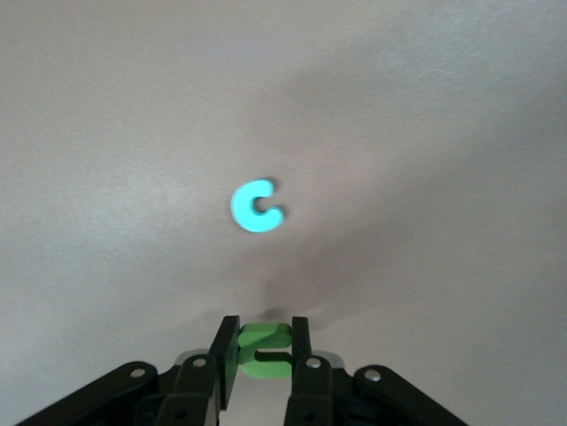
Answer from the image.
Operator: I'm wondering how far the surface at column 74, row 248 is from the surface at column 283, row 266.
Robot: roughly 11.1 centimetres
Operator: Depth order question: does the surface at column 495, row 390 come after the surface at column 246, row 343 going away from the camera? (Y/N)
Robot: Y
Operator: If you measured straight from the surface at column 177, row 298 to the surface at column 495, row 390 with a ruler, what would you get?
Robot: roughly 18.1 centimetres
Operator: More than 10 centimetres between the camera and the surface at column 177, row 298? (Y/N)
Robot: Y
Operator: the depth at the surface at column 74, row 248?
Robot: roughly 18.0 centimetres
